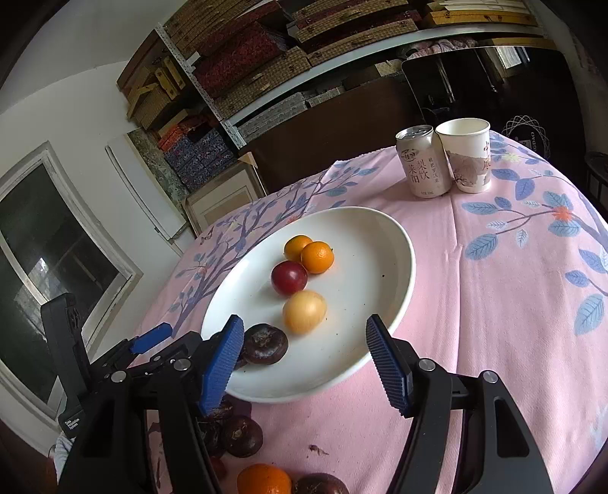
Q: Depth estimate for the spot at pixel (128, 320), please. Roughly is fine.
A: Maybe 40 in.
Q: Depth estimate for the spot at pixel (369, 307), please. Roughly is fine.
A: Maybe 8 in.
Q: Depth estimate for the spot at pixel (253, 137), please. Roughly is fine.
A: Maybe 44 in.
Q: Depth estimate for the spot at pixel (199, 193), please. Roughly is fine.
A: Maybe 52 in.
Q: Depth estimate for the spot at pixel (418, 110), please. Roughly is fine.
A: Maybe 30 in.
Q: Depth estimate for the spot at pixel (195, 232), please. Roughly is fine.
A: Maybe 57 in.
